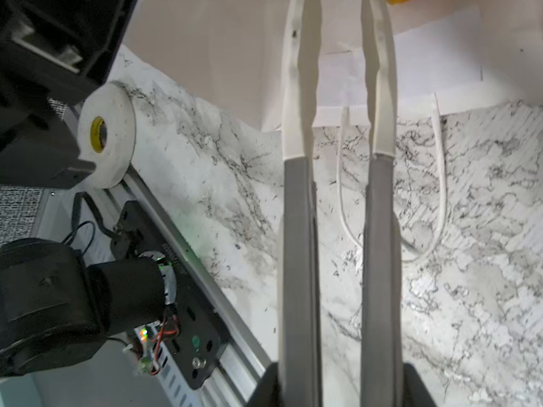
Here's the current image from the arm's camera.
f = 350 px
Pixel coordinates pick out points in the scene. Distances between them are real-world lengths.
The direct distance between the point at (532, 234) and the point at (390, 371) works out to 6.1 inches.
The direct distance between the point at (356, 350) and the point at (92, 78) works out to 8.5 inches.
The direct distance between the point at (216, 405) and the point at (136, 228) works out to 7.5 inches.
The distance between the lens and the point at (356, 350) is 9.8 inches.
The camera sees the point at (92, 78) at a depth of 6.3 inches.
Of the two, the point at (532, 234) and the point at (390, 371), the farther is the point at (532, 234).
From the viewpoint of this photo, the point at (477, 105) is 7.3 inches away.
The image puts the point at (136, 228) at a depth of 16.6 inches.
